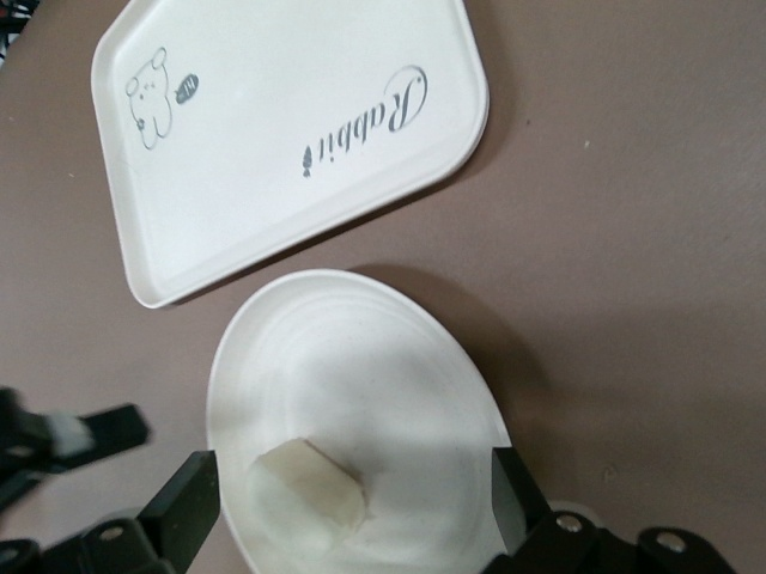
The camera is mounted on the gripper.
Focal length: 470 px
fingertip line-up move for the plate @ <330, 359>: left by 1.9 cm, then up by 0.9 cm
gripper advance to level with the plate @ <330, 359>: 9.7 cm
